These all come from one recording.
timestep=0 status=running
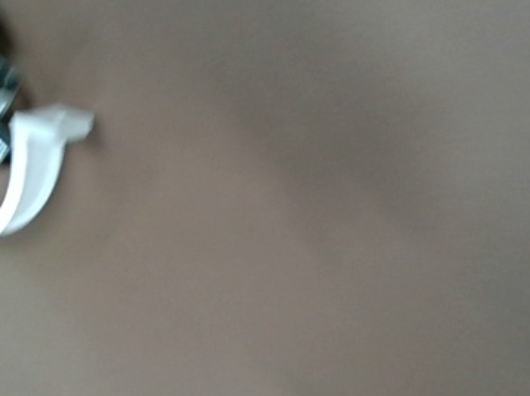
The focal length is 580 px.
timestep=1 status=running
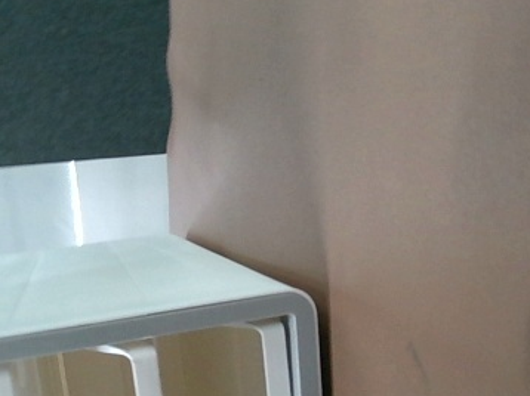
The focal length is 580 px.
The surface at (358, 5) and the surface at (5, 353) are 0.20 m apart.
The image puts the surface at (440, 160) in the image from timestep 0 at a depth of 0.20 m.
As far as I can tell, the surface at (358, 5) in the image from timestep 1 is 0.23 m from the camera.
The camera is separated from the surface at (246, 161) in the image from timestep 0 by 0.23 m.
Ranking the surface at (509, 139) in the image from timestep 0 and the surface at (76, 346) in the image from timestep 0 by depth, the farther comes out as the surface at (76, 346) in the image from timestep 0.
